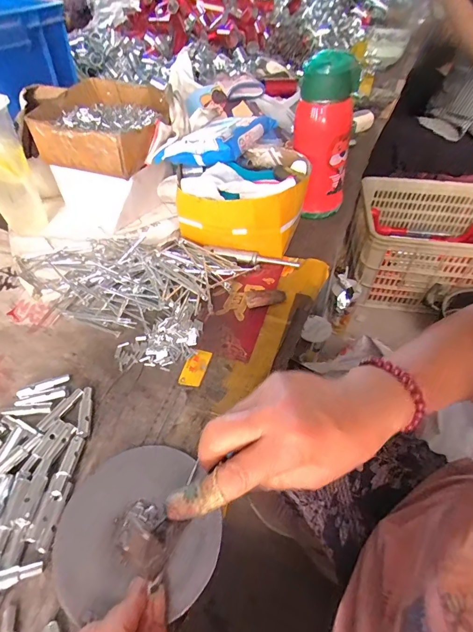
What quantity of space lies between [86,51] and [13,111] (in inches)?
13.23

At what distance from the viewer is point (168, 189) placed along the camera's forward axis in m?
0.58

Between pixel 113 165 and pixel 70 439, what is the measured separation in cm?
34.8

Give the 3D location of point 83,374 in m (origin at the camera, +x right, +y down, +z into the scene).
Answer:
(-0.167, 0.063, 0.389)

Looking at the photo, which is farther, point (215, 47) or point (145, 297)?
point (215, 47)

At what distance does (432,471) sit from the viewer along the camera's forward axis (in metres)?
0.46

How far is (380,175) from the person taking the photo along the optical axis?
1.23 metres

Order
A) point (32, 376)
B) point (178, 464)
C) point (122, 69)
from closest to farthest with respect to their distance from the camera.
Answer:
point (178, 464) → point (32, 376) → point (122, 69)

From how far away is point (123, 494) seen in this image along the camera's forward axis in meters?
0.30

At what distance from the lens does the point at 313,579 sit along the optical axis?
714 millimetres

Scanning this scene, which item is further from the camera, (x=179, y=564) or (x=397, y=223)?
(x=397, y=223)

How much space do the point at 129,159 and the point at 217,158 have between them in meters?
0.12

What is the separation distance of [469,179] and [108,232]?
1.25 m

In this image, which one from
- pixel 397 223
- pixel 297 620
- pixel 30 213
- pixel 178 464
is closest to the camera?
pixel 178 464

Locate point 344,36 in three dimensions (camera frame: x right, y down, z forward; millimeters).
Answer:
(384, -997, 1272)

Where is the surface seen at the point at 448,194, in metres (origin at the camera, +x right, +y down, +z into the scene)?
(0.735, -0.418, 1.233)

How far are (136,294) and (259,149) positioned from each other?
0.28 m

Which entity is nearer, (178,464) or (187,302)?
(178,464)

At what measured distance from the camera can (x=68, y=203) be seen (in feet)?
1.99

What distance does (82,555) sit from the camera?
27.0 cm

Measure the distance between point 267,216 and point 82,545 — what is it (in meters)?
0.38

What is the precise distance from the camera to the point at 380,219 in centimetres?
132.9

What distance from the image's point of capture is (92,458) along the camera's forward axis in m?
0.32
